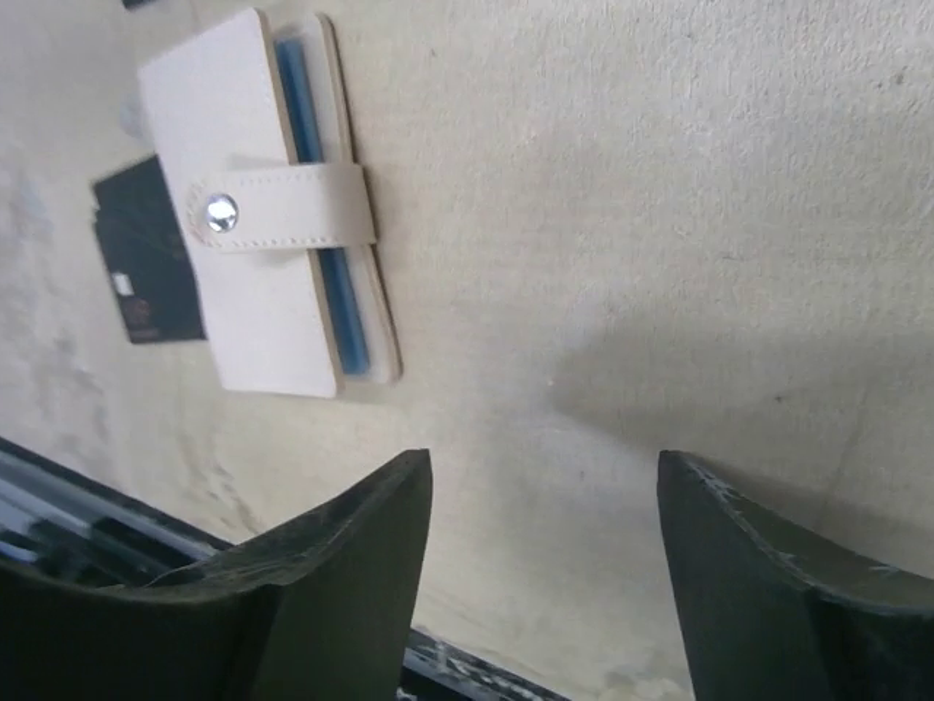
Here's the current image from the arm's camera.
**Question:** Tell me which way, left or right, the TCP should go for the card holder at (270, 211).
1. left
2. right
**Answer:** 1

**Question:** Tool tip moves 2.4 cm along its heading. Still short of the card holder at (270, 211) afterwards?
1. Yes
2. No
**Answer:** 1

